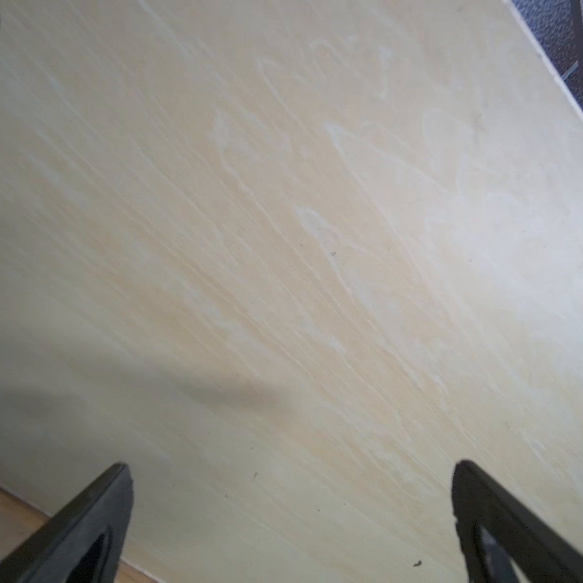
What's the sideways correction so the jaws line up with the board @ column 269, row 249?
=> For the board @ column 269, row 249: 0.8 cm left.
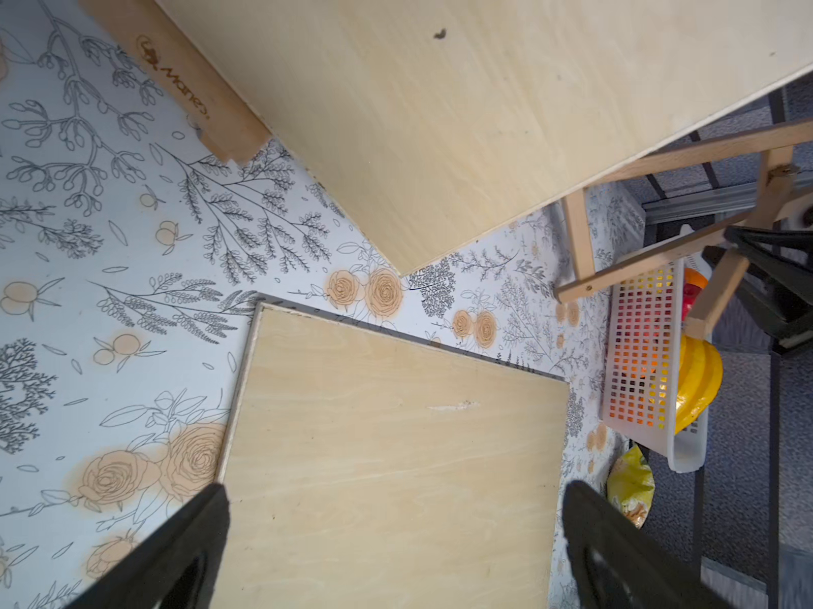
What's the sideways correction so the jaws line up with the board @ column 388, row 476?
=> For the board @ column 388, row 476: 0.3 cm left.
